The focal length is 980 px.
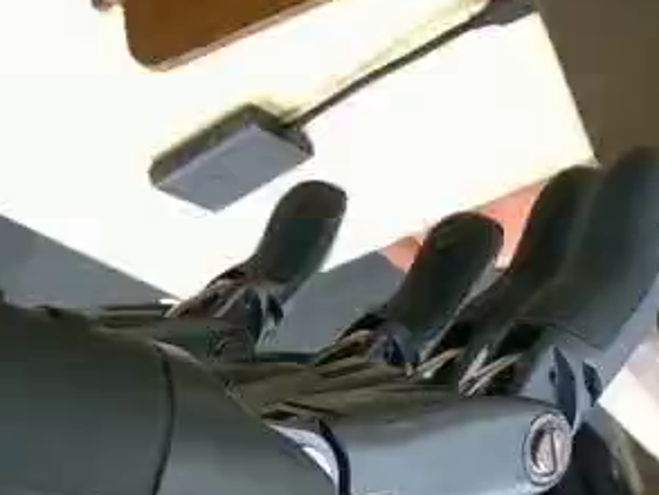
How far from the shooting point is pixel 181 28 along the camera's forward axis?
0.732 ft

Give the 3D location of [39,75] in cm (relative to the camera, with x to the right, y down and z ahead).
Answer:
(-12.1, -7.4, 42.9)

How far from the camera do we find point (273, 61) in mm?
449

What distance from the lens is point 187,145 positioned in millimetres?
493

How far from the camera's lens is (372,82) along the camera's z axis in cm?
47.1

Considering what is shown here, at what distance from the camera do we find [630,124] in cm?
30.5

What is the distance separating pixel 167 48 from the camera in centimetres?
22.2

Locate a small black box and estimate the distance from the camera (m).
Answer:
(226, 158), 0.492 m

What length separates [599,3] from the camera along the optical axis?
0.34 metres

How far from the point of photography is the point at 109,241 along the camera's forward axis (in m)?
0.57
